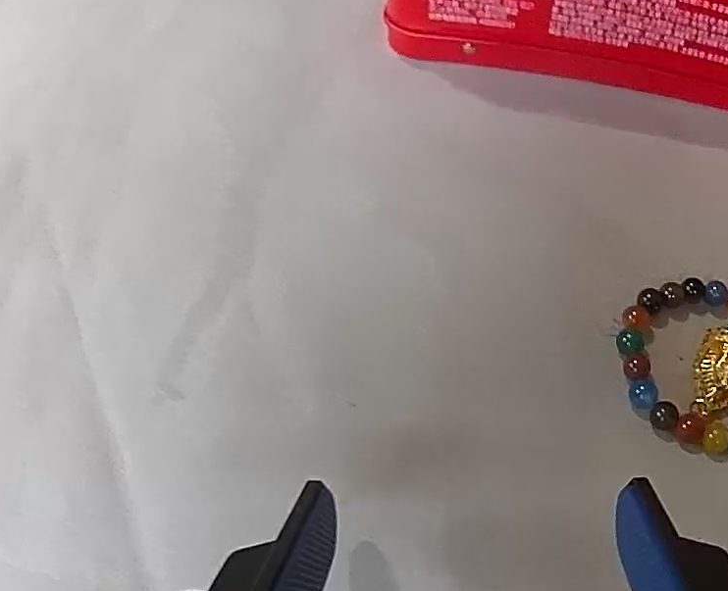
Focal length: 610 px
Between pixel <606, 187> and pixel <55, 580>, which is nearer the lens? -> Pixel <55, 580>.
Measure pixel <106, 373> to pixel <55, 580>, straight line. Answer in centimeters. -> 5.9 centimetres.
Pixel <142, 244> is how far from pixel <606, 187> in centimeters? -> 15.1 centimetres.
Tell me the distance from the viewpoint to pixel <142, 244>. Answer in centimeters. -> 18.3 centimetres.
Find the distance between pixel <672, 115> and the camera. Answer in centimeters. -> 20.3 centimetres.
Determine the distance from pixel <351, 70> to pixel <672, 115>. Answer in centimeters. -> 12.5 centimetres.
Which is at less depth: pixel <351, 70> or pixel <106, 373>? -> Pixel <106, 373>.
